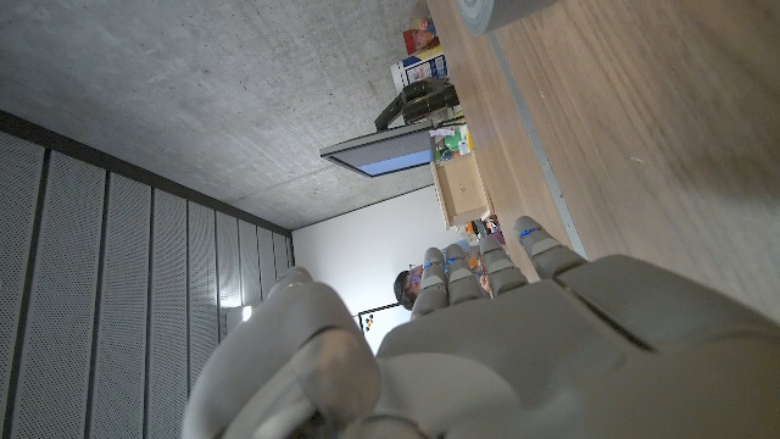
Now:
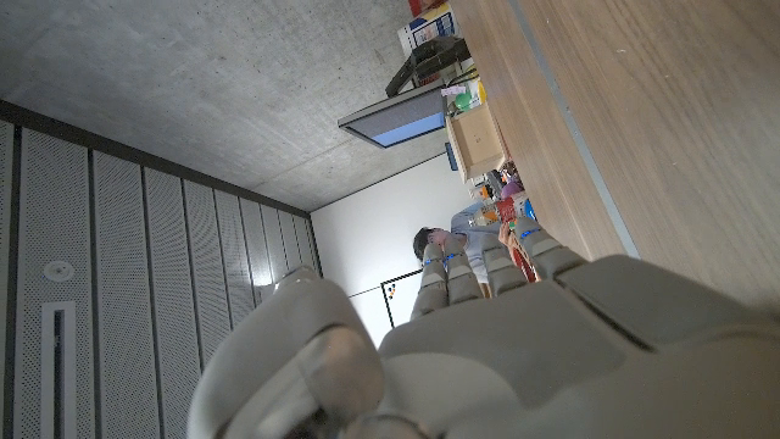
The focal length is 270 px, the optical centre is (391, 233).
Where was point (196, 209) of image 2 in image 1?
[166, 219]
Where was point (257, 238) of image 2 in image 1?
[232, 254]
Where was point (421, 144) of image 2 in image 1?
[409, 174]
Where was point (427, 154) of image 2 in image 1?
[416, 183]
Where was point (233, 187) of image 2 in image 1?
[210, 199]
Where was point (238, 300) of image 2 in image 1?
[199, 323]
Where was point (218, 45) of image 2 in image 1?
[203, 58]
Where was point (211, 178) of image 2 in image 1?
[186, 189]
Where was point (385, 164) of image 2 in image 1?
[373, 190]
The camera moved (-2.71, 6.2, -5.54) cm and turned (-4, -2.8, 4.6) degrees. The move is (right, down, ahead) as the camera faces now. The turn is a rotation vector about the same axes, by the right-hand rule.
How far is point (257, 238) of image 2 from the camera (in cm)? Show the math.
In image 1: (232, 254)
Lens distortion: small
Without the rotation = (232, 254) rotated by (4, 2.8, -4.6) degrees = (251, 247)
Shift in y = 247 − 238 = 9 px, too small to triangulate
Estimated depth ≈ 198.8 cm
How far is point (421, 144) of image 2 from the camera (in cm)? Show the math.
In image 1: (409, 174)
Lens distortion: small
Without the rotation = (409, 174) rotated by (4, 2.8, -4.6) degrees = (417, 152)
Shift in y = 152 − 144 = 8 px, too small to triangulate
Estimated depth ≈ 219.3 cm
